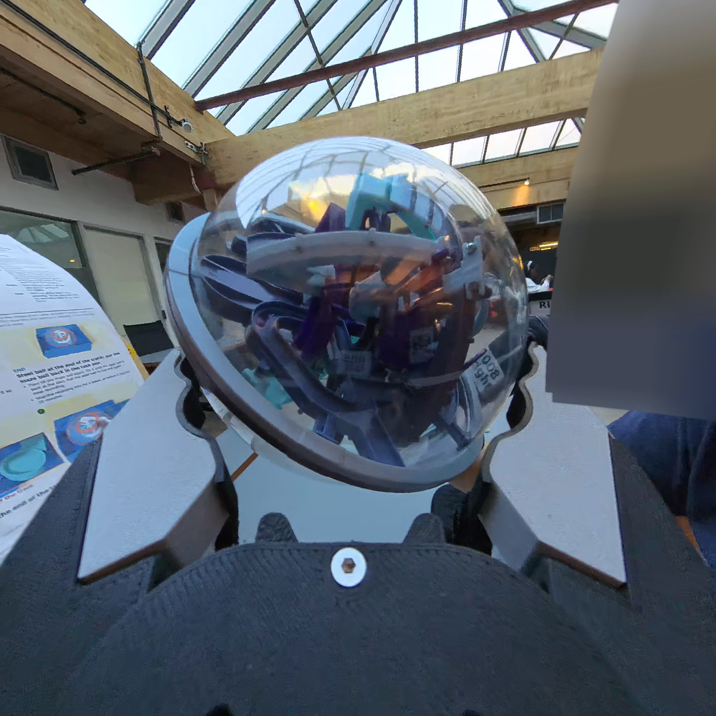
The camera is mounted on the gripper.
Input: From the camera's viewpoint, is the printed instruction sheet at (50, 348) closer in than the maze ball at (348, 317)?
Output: No
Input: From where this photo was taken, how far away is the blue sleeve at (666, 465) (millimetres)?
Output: Roughly 330mm
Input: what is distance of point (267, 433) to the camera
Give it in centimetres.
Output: Roughly 9.0cm
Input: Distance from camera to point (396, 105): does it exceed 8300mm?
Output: No
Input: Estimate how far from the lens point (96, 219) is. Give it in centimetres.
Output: Roughly 406.6cm
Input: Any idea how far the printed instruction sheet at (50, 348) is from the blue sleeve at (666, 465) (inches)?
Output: Roughly 29.6in
